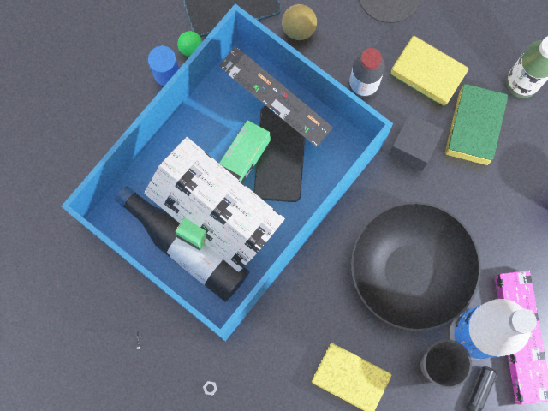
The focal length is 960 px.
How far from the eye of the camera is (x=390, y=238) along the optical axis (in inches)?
58.84

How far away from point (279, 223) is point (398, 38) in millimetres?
402

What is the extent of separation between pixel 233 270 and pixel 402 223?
10.78 inches

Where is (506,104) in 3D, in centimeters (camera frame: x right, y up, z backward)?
(37.4, 16.2, -154.6)

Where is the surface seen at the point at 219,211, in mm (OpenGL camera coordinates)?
(-77, -9, -1356)

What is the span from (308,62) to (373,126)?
140 millimetres

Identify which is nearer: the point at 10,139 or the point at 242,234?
the point at 242,234

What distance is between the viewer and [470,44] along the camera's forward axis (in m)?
1.56

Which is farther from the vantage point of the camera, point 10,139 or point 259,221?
point 10,139

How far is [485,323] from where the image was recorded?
4.177ft

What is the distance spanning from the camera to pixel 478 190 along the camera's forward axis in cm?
152.0

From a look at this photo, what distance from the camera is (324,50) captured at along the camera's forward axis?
61.56 inches

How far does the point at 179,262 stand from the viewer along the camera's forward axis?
4.764 ft

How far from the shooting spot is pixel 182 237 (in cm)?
141.7

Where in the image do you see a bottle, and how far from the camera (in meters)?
(180,250), 1.441 meters

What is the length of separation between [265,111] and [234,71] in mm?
163

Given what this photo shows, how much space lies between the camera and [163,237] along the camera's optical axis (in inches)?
56.90

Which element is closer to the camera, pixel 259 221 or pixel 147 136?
pixel 259 221
